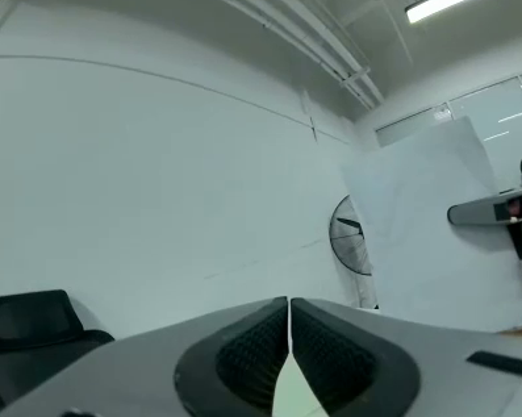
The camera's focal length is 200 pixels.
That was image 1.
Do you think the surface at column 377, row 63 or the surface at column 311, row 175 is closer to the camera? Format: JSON {"value": "surface at column 311, row 175"}
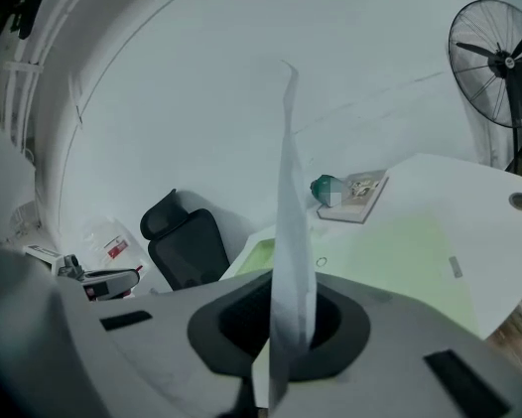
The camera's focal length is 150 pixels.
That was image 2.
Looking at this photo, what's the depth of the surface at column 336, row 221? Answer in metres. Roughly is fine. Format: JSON {"value_m": 0.4}
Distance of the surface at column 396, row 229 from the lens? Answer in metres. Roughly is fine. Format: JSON {"value_m": 0.3}
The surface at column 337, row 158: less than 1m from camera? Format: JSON {"value": true}
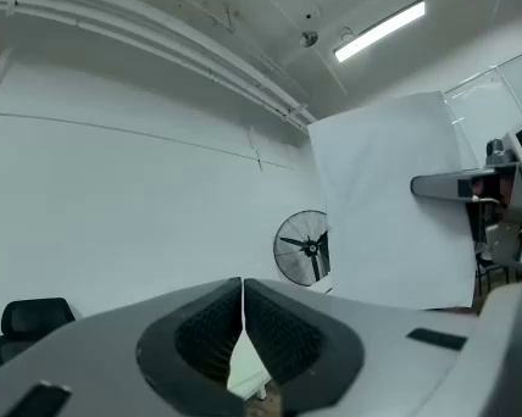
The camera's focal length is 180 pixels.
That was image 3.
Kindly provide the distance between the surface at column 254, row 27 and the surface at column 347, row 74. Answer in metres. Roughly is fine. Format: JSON {"value_m": 1.8}
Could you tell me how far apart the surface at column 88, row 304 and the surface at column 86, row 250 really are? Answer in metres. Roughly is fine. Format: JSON {"value_m": 0.3}
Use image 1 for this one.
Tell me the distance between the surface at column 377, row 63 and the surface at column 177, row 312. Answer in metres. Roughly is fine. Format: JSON {"value_m": 3.8}
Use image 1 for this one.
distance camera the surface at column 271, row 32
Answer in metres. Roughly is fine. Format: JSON {"value_m": 1.9}
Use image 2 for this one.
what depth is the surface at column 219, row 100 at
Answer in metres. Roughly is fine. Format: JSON {"value_m": 0.6}
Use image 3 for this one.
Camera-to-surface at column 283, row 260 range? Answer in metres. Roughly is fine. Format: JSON {"value_m": 1.9}
